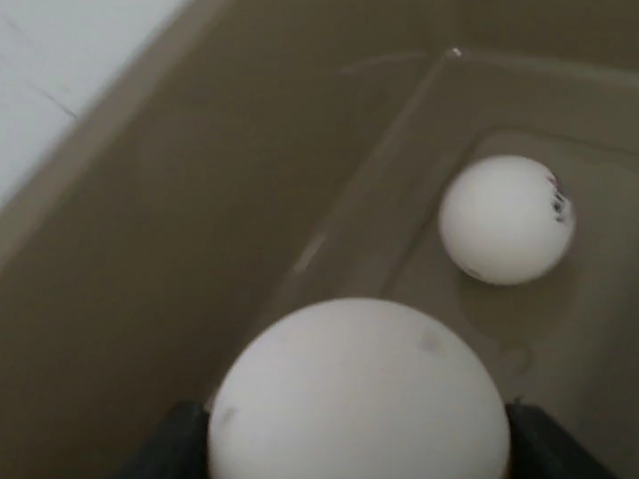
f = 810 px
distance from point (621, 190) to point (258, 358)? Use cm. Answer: The distance is about 20.7 centimeters.
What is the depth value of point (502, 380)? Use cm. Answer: 24.7 centimeters or so.
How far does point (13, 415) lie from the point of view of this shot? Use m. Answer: Estimated at 0.216 meters.
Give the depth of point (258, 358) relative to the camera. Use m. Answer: Its depth is about 0.105 meters.
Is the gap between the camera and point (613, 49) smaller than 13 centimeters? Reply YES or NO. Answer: NO
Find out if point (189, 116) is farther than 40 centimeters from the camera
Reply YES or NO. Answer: NO
